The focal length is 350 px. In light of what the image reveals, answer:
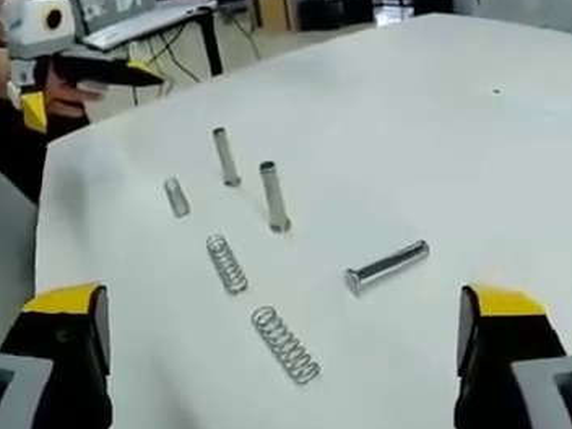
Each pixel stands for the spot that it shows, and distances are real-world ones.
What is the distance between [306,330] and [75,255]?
0.723 feet

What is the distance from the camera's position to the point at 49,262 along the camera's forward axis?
272mm

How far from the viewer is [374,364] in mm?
171

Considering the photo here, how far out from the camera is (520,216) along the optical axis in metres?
0.226

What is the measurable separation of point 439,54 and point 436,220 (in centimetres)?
49.0

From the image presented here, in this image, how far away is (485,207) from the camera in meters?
0.244

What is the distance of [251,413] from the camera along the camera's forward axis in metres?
0.159

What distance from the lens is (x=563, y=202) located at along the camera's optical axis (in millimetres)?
222

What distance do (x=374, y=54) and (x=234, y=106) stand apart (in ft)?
1.067

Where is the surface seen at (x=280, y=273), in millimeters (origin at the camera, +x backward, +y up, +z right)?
(-236, -41, -4)

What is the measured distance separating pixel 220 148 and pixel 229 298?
14.4cm

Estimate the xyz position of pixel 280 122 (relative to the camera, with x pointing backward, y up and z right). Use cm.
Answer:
(-43.0, 11.7, -0.7)

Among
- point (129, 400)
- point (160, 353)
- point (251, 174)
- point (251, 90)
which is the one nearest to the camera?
point (129, 400)

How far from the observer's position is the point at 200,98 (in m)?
0.572

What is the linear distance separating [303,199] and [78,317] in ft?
0.701

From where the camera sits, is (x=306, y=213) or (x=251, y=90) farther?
(x=251, y=90)

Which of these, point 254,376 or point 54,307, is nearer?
point 54,307

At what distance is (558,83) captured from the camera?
396mm

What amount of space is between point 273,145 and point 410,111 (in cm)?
17.9

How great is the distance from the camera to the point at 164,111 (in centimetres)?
54.8

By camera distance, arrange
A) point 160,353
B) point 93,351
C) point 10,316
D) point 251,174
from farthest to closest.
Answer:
point 251,174 → point 10,316 → point 160,353 → point 93,351

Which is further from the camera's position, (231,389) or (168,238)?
(168,238)

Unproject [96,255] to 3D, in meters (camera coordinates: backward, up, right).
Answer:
(-0.273, -0.044, -0.166)
